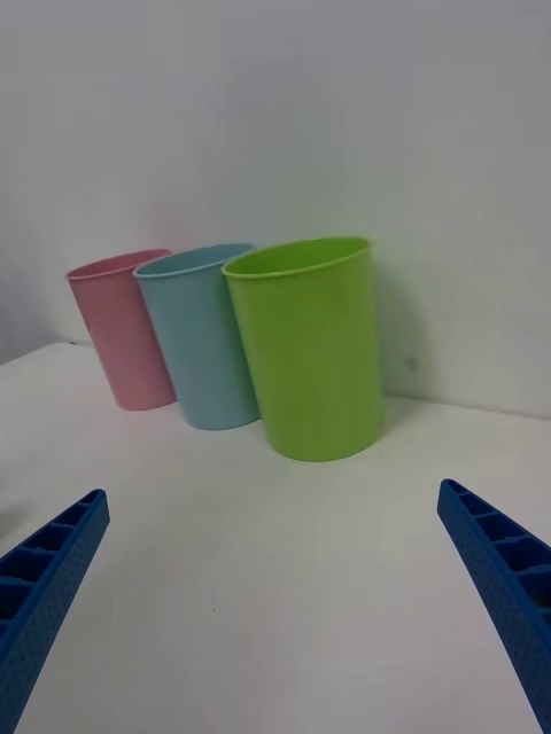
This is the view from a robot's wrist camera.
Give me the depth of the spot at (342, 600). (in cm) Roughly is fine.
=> It's about 35 cm away.
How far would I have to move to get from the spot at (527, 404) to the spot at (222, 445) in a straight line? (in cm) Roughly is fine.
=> Looks like 37 cm.
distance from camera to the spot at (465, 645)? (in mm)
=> Roughly 304 mm from the viewpoint.
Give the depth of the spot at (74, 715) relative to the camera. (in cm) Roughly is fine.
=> Its depth is about 31 cm.
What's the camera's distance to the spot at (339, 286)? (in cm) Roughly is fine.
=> Roughly 44 cm from the viewpoint.
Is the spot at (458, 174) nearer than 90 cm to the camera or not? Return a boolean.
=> true
